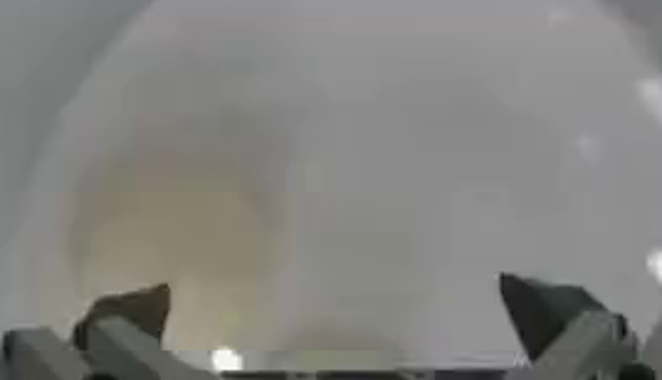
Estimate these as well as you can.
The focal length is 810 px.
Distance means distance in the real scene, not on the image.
Report the point-to-point distance between point [72, 136] and point [18, 97]. Reply in plain English.
=> Estimated: 0.033 meters.
depth from camera for point [18, 97]
Reply in plain English.
=> Looks like 0.314 meters.
From where this photo was taken, how far away is point [213, 302]? Reply in plain English.
=> Its depth is about 0.339 meters.
Please report the distance between the lens and point [374, 65]. Reply in plain English.
=> It's 0.340 meters away.
Do you think point [164, 265] or point [641, 292] is closer to the camera? Reply in plain English.
=> That's point [164, 265].
How far does the camera sit from point [72, 136]? Reply in plain English.
=> Roughly 0.302 meters from the viewpoint.
Guess how far point [638, 124] is from the lens. Reply in plain English.
=> About 0.363 meters from the camera.
